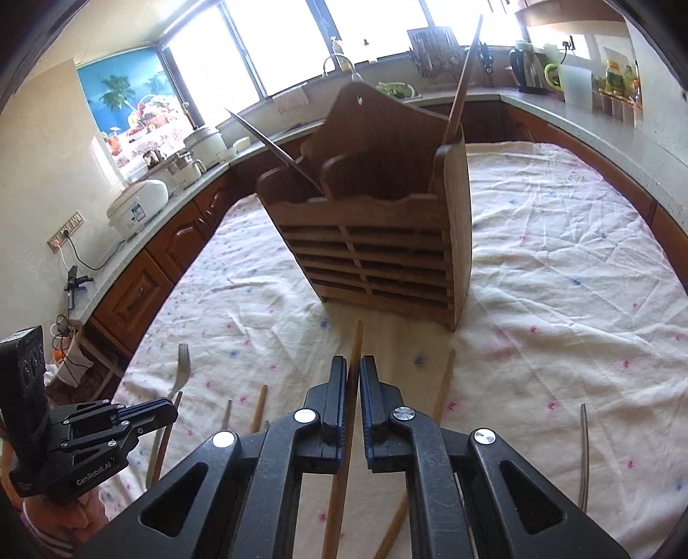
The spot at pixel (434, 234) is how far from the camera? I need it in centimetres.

13.4 cm

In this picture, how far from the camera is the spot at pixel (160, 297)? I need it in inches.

32.7 in

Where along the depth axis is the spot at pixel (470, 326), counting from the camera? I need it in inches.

7.2 in

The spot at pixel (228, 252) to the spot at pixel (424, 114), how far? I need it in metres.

0.378 m

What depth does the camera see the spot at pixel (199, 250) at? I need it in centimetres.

103.3 cm

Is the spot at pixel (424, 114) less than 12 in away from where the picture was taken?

Yes

